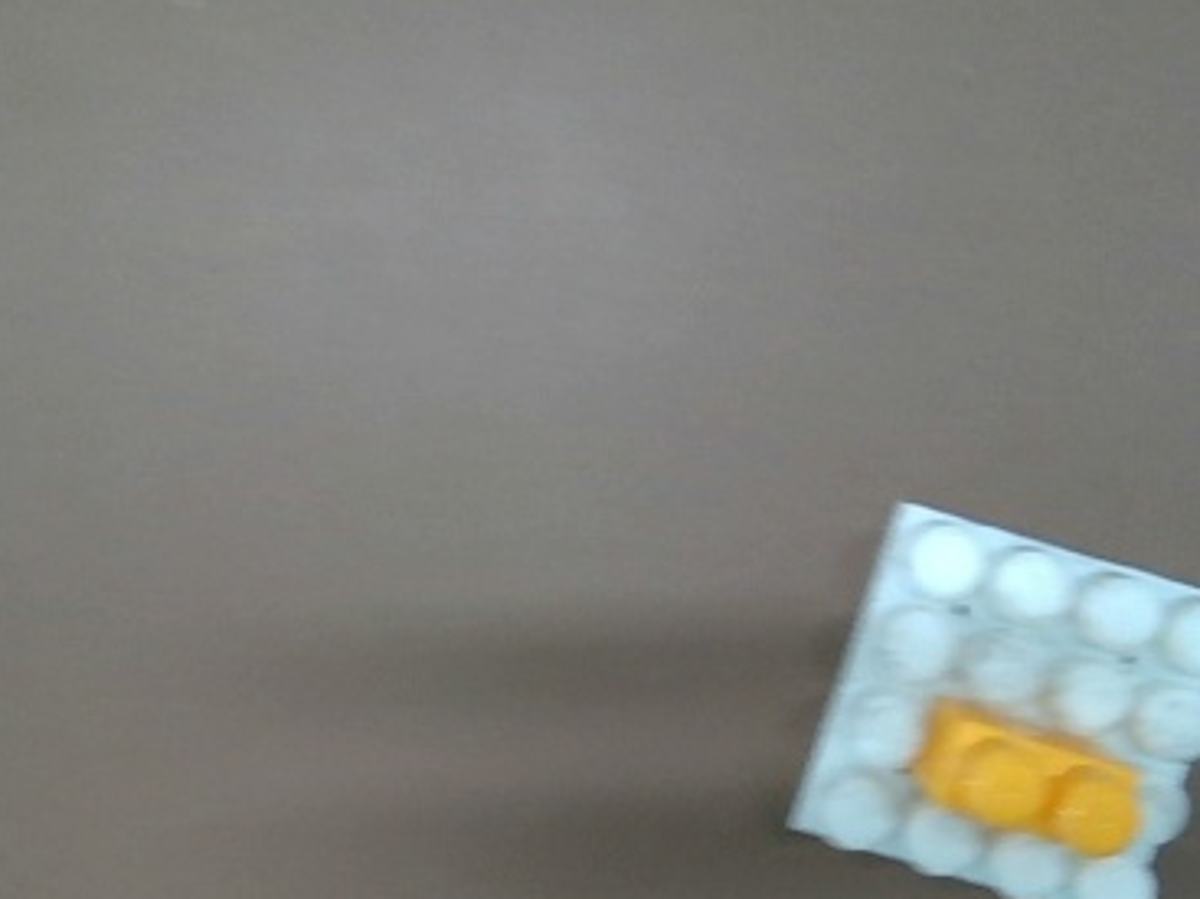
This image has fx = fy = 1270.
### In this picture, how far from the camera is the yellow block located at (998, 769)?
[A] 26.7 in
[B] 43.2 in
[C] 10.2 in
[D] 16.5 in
[D] 16.5 in

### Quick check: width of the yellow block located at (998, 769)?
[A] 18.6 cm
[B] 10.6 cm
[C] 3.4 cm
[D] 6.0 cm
[C] 3.4 cm

